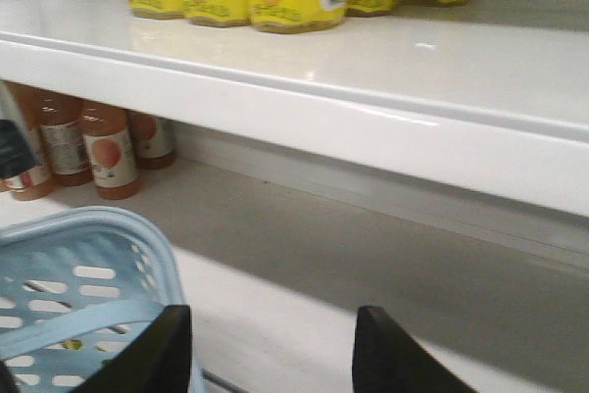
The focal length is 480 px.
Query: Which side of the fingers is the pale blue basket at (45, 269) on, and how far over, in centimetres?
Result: 14.8 centimetres left.
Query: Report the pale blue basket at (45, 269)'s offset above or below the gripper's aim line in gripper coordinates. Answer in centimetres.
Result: 6.9 centimetres down.
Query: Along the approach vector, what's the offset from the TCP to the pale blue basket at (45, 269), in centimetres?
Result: 18.2 centimetres.
